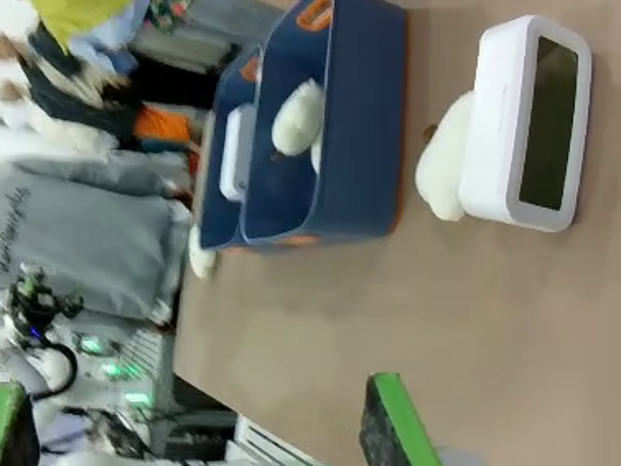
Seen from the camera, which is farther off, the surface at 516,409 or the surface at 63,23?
surface at 63,23
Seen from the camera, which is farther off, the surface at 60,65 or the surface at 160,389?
surface at 60,65
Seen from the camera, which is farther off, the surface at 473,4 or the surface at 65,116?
surface at 65,116
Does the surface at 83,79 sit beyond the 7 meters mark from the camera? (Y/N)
N.
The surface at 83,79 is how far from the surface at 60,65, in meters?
0.16
